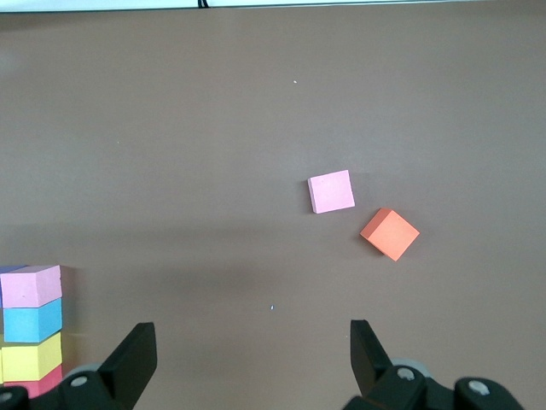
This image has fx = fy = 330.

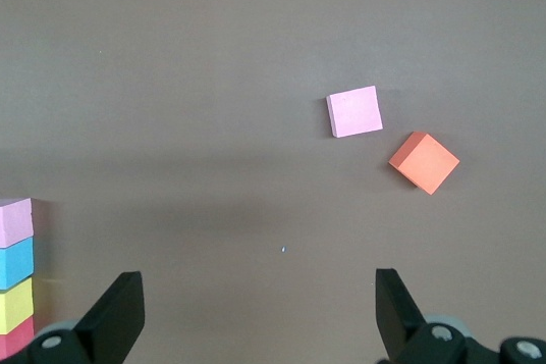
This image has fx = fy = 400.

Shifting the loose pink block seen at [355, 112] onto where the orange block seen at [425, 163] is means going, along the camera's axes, 3.8 inches to the right, 2.7 inches down and 0.1 inches back.
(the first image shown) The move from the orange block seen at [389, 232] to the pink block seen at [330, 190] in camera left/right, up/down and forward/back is 3.8 inches to the left, 2.7 inches up and 0.0 inches forward.
